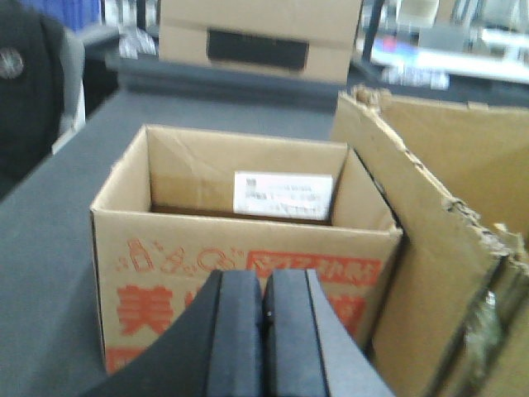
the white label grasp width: 0.047 metres.
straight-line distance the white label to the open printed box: 0.165 metres.
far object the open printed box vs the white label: The white label.
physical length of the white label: 0.097 metres.
